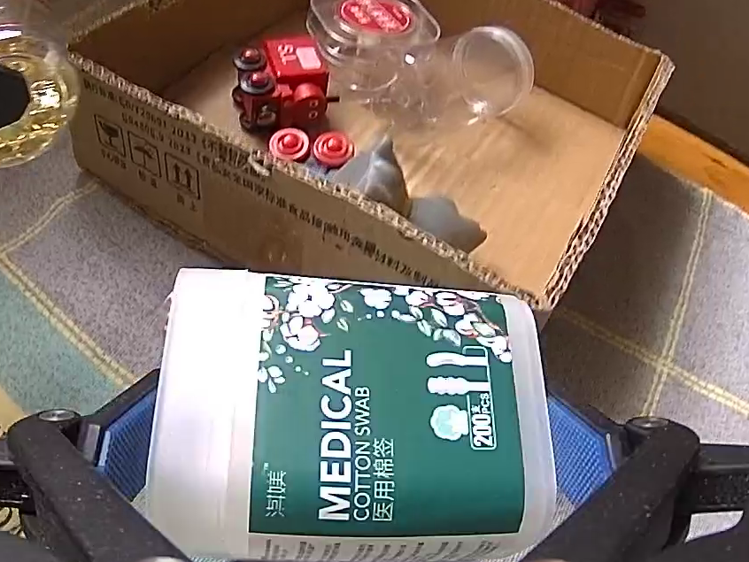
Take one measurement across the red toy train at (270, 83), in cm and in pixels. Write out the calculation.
Actual size ≈ 4.9 cm
Edge pixels: (236, 86), (327, 80)
Size in the image = √((327 − 236)² + (86 − 80)²) = 91 px
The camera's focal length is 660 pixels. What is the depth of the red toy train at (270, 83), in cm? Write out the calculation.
Depth = focal length × actual size ÷ size in the image = 660 × 4.9 ÷ 91 = 35.5 cm
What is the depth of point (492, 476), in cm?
11.0
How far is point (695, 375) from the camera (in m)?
0.303
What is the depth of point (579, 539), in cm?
6.2
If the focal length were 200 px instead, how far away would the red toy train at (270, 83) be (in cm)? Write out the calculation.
Depth = focal length × actual size ÷ size in the image = 200 × 4.9 ÷ 91 = 10.8 cm
